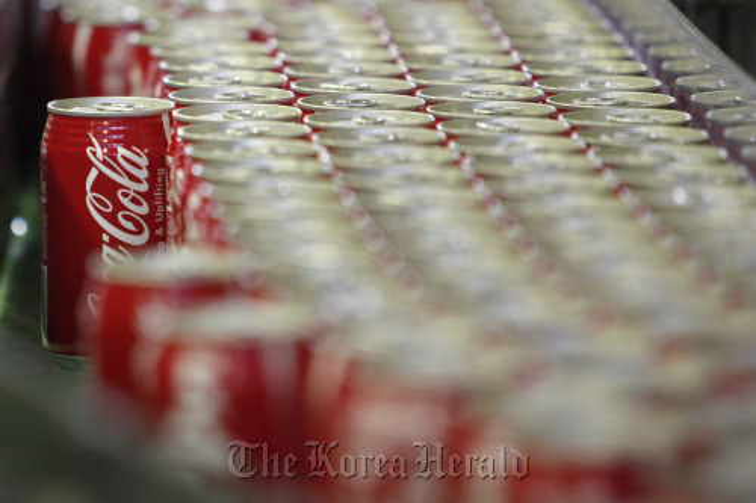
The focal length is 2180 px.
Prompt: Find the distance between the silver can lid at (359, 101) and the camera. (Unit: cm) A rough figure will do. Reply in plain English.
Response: As far as I can tell, the silver can lid at (359, 101) is 90 centimetres from the camera.

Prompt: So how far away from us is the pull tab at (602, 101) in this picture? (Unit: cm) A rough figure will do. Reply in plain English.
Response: From where the picture was taken, the pull tab at (602, 101) is about 90 centimetres away.

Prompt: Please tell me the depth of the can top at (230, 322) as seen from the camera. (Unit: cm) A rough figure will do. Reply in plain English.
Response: The can top at (230, 322) is at a depth of 65 centimetres.

